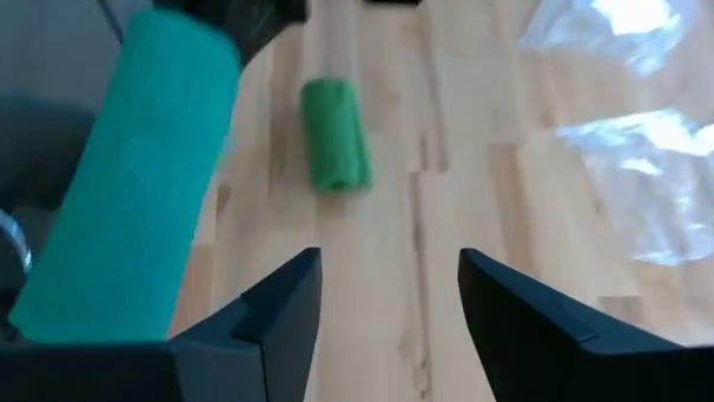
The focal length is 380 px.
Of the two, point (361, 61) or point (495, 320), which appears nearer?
point (495, 320)

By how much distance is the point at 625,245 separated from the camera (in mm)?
376

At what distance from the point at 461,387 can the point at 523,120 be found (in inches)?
10.81

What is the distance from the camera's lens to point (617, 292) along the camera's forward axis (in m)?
0.36

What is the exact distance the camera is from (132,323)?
102mm

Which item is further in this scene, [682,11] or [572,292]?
[682,11]

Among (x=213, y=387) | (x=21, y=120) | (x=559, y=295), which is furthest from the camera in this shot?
(x=21, y=120)

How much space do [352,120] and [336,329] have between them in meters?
0.18

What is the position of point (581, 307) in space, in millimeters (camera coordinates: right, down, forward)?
(42, 20, 70)

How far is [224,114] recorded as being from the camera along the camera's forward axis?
12.8 cm

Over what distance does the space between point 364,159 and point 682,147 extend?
1.219 ft

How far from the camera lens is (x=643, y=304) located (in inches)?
14.12

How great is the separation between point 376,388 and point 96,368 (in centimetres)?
30.2

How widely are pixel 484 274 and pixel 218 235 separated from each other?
28.0 cm

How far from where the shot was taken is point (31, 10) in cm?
119.7

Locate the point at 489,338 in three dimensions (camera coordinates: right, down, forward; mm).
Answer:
(30, 31, 86)

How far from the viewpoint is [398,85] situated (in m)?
0.40

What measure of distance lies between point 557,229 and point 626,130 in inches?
6.28

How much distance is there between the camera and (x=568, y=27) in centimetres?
46.3

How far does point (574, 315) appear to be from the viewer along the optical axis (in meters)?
0.07

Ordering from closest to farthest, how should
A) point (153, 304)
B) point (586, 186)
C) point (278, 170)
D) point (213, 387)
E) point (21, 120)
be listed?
point (213, 387)
point (153, 304)
point (278, 170)
point (586, 186)
point (21, 120)

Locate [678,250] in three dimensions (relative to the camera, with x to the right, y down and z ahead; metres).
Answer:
(0.325, 0.050, 0.383)

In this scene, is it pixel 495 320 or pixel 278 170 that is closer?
pixel 495 320
